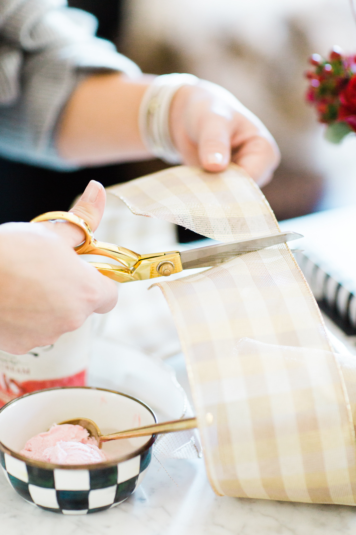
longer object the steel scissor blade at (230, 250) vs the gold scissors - The gold scissors.
